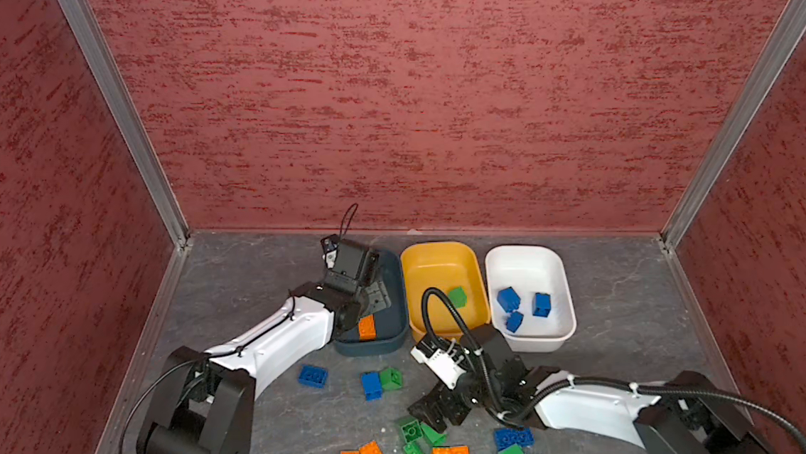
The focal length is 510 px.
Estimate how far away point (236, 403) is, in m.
0.485
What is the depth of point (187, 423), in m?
0.512
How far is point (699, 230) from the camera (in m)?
1.172
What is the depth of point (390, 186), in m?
1.158
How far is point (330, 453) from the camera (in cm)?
90.3
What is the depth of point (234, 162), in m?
1.120
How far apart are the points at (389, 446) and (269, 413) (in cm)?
23.1
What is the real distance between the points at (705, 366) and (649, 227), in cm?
39.3
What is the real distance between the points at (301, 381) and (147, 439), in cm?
48.0
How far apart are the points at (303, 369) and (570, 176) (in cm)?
70.4
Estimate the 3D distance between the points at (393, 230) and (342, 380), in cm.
43.8
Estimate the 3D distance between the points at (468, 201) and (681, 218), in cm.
50.4
